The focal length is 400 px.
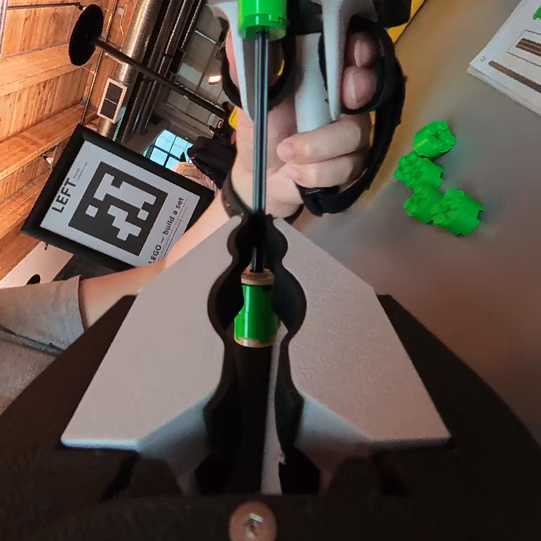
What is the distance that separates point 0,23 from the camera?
2466 millimetres

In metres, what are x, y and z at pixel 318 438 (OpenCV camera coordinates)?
(0.008, 0.029, 0.071)

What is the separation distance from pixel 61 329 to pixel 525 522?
1.425ft

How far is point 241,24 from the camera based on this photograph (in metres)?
0.122

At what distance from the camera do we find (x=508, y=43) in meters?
0.183

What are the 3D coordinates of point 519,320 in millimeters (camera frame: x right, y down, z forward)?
(71, 14, 118)

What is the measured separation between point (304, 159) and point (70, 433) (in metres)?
0.179

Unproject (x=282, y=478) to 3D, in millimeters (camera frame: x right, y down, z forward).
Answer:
(5, 101, 200)

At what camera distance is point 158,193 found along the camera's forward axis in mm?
850

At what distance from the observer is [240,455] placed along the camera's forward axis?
0.228m

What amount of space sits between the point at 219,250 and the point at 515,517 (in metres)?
0.082

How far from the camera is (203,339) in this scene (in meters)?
0.083

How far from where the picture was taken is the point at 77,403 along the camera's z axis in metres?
0.070

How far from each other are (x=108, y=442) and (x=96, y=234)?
0.822m

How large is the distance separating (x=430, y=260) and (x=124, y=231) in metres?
0.761

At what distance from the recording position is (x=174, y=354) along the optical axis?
0.080 metres

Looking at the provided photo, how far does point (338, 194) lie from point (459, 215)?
0.301 ft

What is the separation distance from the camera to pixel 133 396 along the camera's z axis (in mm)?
72
